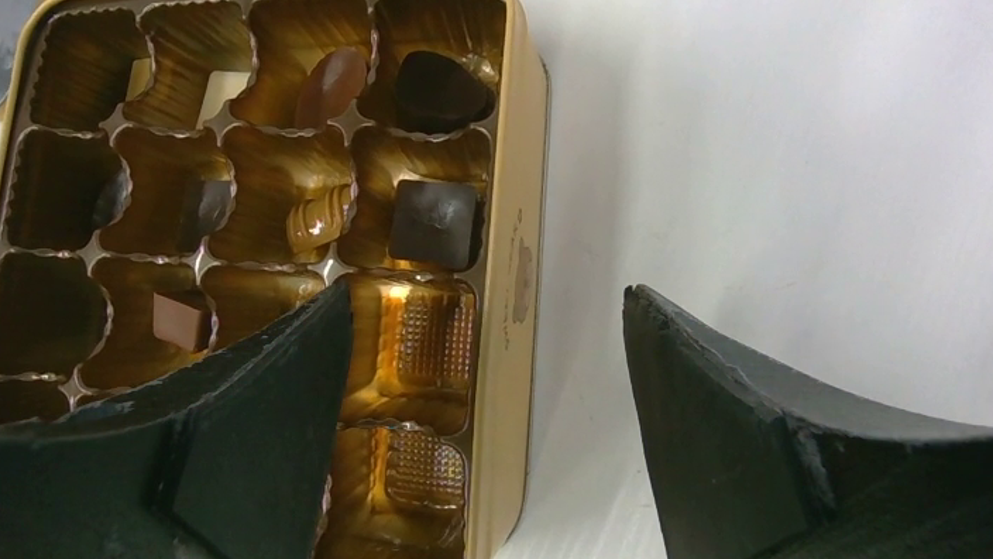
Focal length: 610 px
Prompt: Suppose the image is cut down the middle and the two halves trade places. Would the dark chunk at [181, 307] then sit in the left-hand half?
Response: No

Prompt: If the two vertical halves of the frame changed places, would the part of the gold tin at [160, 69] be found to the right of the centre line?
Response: Yes

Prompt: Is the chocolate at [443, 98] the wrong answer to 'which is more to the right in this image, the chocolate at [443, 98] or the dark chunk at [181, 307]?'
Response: No

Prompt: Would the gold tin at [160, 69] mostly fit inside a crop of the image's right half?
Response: No

